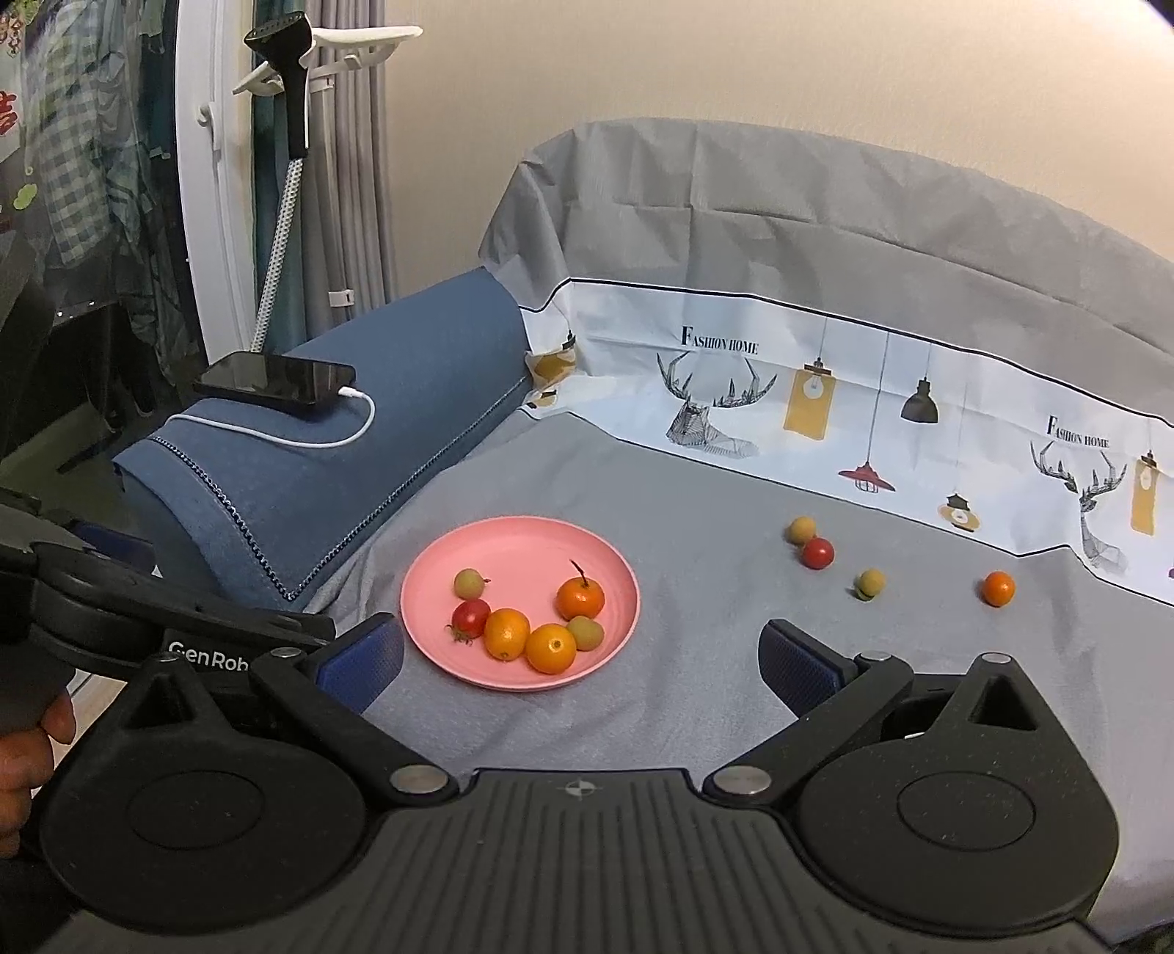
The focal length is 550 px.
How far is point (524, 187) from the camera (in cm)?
75.4
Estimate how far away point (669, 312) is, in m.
0.779
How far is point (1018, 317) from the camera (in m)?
0.596
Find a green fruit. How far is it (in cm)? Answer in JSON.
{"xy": [802, 530], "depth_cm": 54.5}
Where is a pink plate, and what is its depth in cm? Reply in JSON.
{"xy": [519, 547], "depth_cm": 51.5}
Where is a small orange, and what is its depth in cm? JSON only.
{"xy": [999, 588], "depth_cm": 45.3}
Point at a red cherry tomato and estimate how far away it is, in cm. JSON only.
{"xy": [470, 618], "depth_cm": 41.8}
